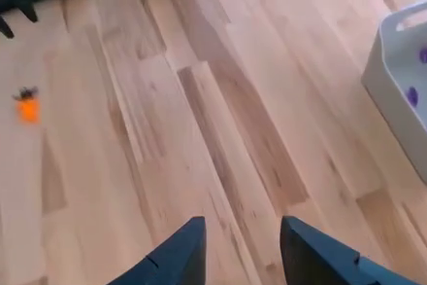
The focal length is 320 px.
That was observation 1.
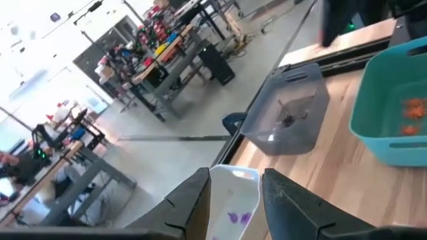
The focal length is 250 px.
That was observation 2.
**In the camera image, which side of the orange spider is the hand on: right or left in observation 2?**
left

